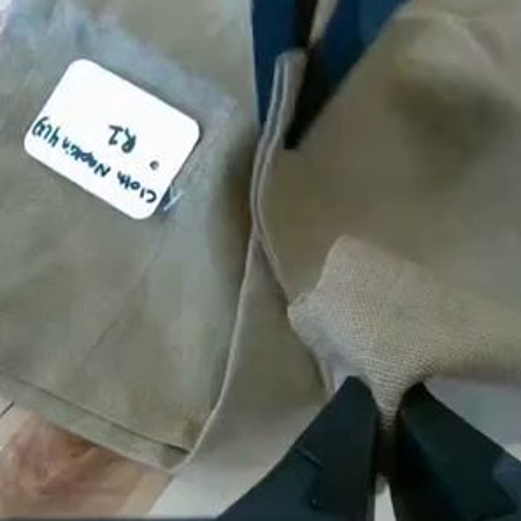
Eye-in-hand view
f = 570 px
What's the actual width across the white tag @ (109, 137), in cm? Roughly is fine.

Looks like 5 cm.

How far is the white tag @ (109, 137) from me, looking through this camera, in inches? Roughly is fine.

That's 7 in.

